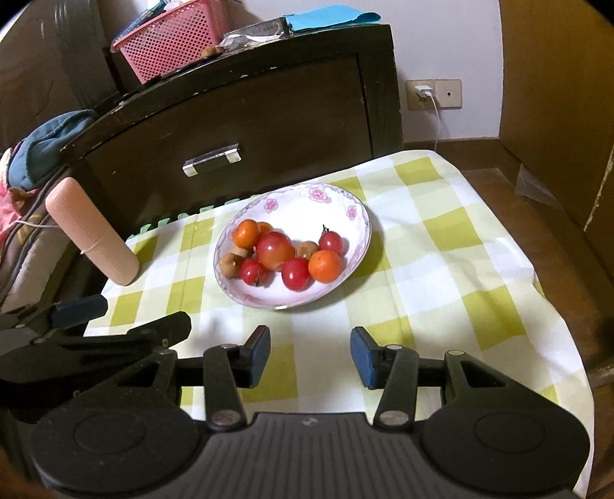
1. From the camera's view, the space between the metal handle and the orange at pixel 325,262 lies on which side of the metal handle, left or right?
Right
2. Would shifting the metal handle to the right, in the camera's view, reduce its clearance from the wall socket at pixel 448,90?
Yes
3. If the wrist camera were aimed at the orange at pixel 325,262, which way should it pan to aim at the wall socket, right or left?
Right
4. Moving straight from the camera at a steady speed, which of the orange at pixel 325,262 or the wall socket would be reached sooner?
The orange
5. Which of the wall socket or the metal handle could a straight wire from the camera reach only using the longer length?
The wall socket
